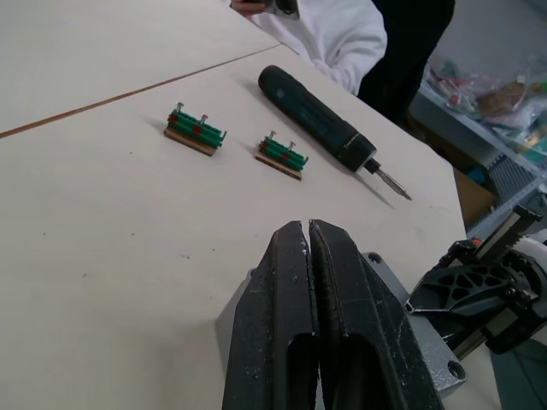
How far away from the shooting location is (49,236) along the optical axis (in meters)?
0.172

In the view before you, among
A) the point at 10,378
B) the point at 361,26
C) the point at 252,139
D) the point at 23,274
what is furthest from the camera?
the point at 361,26

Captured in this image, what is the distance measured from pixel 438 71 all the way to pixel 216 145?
4.437ft

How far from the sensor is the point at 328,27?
2.776ft

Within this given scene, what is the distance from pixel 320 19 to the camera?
2.768 ft

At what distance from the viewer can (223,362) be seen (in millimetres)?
172

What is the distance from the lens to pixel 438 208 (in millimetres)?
457

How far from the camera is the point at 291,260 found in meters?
0.074

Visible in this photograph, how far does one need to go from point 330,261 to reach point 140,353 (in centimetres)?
12.6

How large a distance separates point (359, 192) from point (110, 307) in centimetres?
28.2

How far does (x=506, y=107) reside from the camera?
1262 millimetres

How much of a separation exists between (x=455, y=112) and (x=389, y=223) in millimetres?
1189

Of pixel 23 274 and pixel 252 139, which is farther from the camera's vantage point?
pixel 252 139

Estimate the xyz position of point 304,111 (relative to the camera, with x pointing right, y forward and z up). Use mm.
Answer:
(35, 394, 109)

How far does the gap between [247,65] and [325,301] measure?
1.480ft

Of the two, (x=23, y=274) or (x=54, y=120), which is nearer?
(x=23, y=274)

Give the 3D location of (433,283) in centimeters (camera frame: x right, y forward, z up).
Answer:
(8.2, 17.1, -4.0)

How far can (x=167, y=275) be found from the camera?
0.624ft

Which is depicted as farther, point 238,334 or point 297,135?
point 297,135

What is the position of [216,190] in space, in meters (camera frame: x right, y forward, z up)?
(-0.044, 0.259, 0.011)

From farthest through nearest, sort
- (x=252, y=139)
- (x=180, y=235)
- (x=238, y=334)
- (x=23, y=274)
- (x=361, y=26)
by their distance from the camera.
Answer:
(x=361, y=26)
(x=252, y=139)
(x=180, y=235)
(x=23, y=274)
(x=238, y=334)

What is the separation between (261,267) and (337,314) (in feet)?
0.070

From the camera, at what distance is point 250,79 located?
437mm
